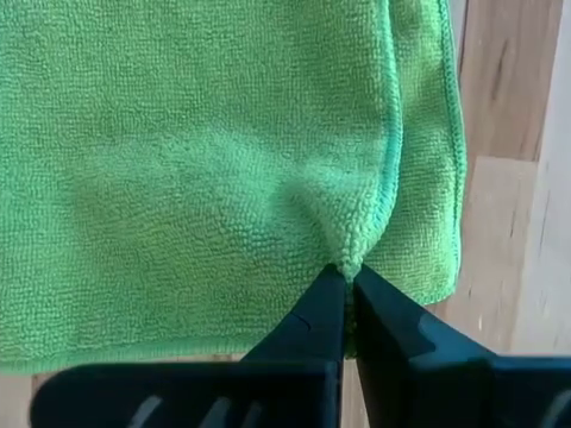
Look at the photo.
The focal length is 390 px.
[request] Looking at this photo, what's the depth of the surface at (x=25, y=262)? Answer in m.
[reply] About 0.148 metres from the camera.
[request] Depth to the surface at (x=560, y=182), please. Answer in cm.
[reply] Approximately 16.8 centimetres.
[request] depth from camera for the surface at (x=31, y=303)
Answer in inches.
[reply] I'd say 5.8 inches.
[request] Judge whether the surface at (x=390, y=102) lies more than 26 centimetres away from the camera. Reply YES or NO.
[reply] NO
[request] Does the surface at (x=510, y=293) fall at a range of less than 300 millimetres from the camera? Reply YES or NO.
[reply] YES
